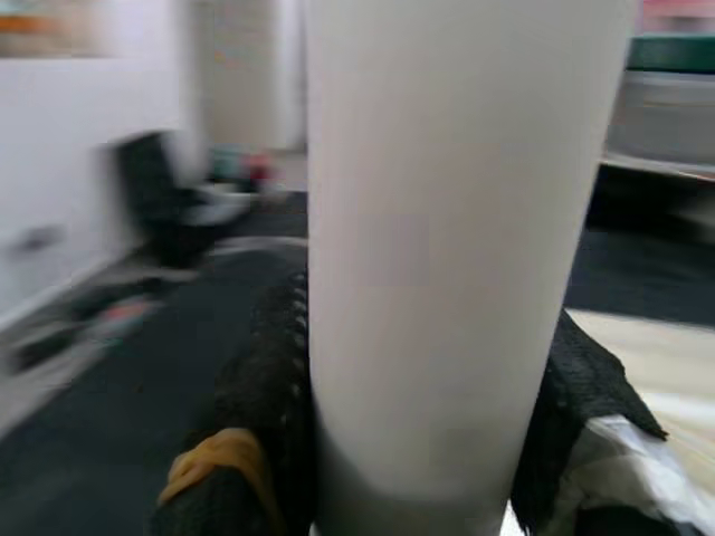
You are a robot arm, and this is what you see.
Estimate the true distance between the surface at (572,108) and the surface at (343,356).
~42mm.

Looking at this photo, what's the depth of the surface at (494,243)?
~54mm.

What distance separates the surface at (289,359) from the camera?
~63mm.

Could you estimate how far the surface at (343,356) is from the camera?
~56mm.

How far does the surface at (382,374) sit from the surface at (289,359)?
~15mm.

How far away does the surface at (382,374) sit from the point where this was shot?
~54mm.

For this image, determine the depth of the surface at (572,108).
~56mm.

